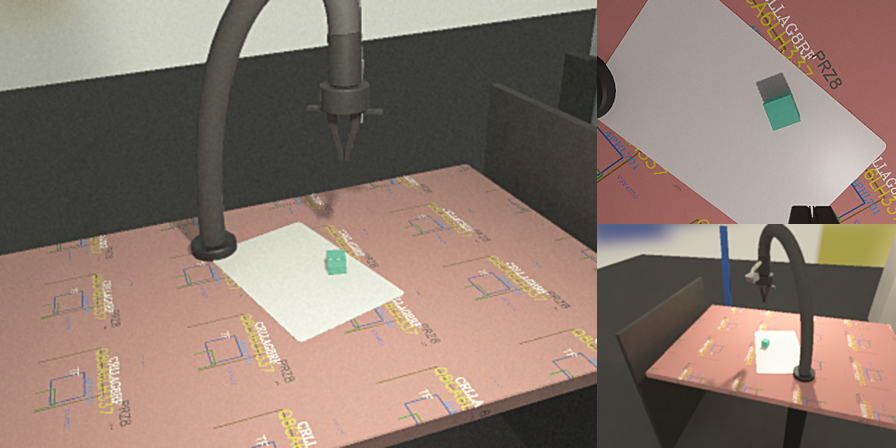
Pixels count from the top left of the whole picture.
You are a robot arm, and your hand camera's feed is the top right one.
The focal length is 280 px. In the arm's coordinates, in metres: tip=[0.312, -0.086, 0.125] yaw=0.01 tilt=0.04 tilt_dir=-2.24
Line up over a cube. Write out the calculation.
Cube: at (782, 110)
Going straight down, the gripper lands at: (801, 112)
Offset right in the image ≈ -0.023 m
Offset up in the image ≈ 0.009 m
Image right, in the arm's axes = (cos(yaw), sin(yaw)) = (cos(0.01), sin(0.01)) = (1.000, 0.010)
Image up, in the arm's axes = (-sin(yaw), cos(yaw)) = (-0.010, 1.000)
Move = offset right × image right + offset up × image up = -0.023 × (1.000, 0.010) + 0.009 × (-0.010, 1.000) = (-0.023, 0.009) m
New position = tip + move = (0.312, -0.086) + (-0.023, 0.009) = (0.289, -0.077) m
Distance to move = √((-0.023)² + 0.009²) = 0.025 m
Lined up already (within 0.02 m)? 0.025 ≥ 0.02, so no
